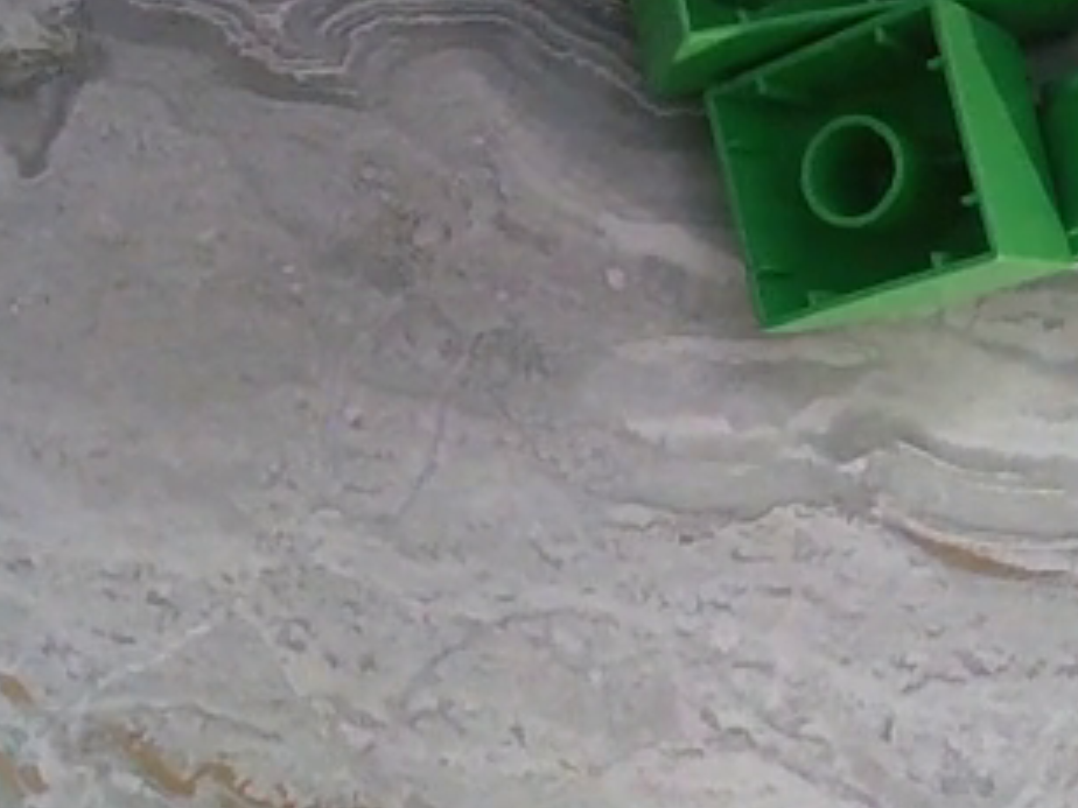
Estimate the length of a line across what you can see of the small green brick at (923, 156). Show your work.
Physical size ≈ 3.8 cm
Opposite edges: (733, 203), (1036, 129)
Apparent size = √((1036 − 733)² + (203 − 129)²) = 312 px
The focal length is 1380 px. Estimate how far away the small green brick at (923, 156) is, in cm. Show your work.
Depth = focal length × physical size ÷ apparent size = 1380 × 3.8 ÷ 312 = 16.8 cm
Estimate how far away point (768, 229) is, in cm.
17.2
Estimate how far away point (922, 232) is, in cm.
16.5
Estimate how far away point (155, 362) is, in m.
0.167
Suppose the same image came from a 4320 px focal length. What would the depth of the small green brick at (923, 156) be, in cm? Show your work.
Depth = focal length × physical size ÷ apparent size = 4320 × 3.8 ÷ 312 = 52.6 cm
